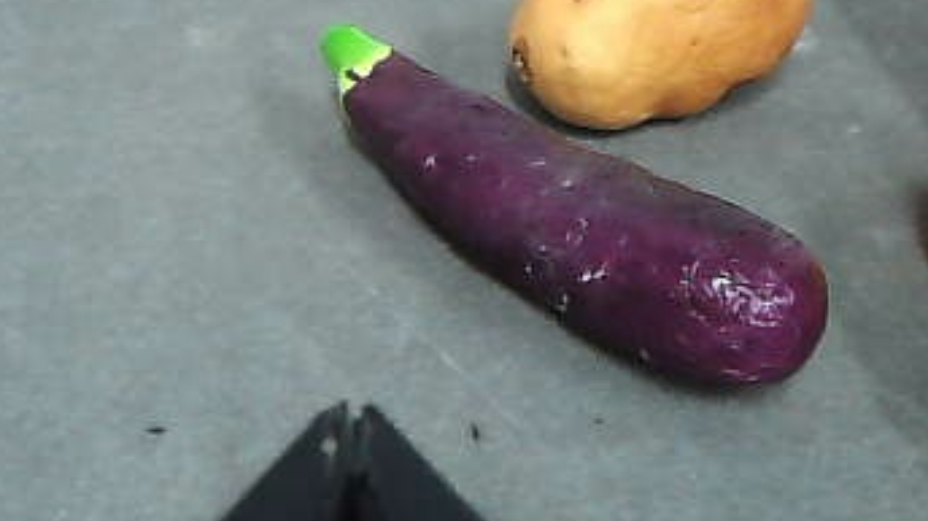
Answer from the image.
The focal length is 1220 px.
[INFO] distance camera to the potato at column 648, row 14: 349 millimeters
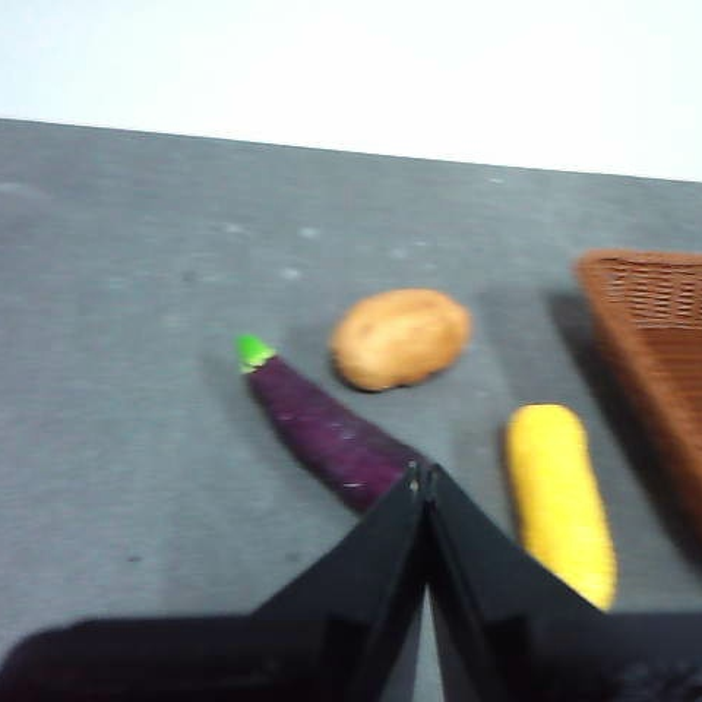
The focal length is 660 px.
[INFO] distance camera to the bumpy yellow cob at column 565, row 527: 327 millimeters
